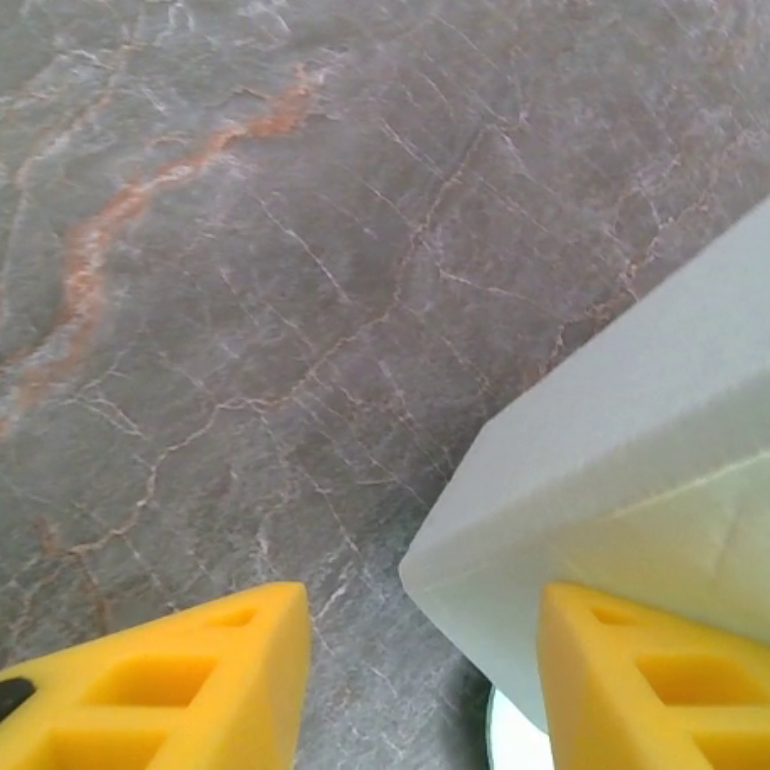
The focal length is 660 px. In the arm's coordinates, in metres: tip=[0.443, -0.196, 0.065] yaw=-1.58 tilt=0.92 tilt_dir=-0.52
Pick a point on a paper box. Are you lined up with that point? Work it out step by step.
Paper box: at (693, 467)
Going straight down, the gripper lands at: (292, 603)
Error right in the picture ≈ 0.006 m
Error up in the picture ≈ 0.015 m
Picture right, in the arm's axes = (cos(yaw), sin(yaw)) = (cos(-1.58), sin(-1.58)) = (-0.009, -1.000)
Picture up, in the arm's axes = (-sin(yaw), cos(yaw)) = (1.000, -0.009)
Move = error right · picture right + error up · picture up = 0.006 · (-0.009, -1.000) + 0.015 · (1.000, -0.009) = (0.015, -0.006) m
Goal = tip + move = (0.443, -0.196) + (0.015, -0.006) = (0.458, -0.202) m
Length of the move = √(0.015² + (-0.006)²) = 0.016 m
Lined up (within 0.02 m)? 0.016 < 0.02, so yes
